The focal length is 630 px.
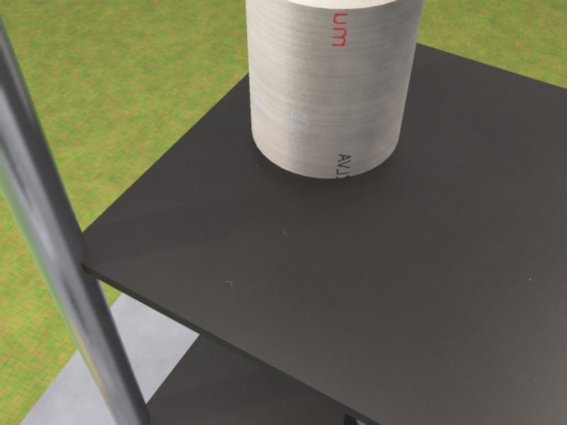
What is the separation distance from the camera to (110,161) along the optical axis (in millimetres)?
1837

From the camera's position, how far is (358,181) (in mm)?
291

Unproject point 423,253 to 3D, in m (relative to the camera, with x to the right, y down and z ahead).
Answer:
(0.059, 0.017, 0.263)

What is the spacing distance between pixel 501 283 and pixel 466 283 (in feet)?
0.047

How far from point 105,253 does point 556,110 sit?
236mm

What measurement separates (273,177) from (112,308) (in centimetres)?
41.5

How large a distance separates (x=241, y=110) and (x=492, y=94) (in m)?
0.134

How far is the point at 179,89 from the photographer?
6.768 ft

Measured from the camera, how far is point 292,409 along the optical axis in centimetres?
39.5

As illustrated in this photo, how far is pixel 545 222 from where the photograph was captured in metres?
0.274

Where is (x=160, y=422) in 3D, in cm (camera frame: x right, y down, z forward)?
(-7.6, 13.0, 38.9)

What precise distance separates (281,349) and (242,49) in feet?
6.832

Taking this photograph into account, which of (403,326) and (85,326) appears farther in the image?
(85,326)

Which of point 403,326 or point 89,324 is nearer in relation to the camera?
point 403,326

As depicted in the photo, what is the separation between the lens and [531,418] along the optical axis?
21.6 centimetres

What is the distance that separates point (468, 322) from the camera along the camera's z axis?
0.241m

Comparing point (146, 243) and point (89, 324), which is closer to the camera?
point (146, 243)

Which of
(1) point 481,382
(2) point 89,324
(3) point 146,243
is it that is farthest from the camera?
(2) point 89,324

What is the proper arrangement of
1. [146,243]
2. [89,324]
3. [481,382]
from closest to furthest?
[481,382]
[146,243]
[89,324]

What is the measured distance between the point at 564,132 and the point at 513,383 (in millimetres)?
148

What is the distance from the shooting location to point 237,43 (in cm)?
224.0

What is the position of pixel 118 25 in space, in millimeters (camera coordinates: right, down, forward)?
(-611, -693, 2318)

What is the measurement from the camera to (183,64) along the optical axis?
2.154 metres
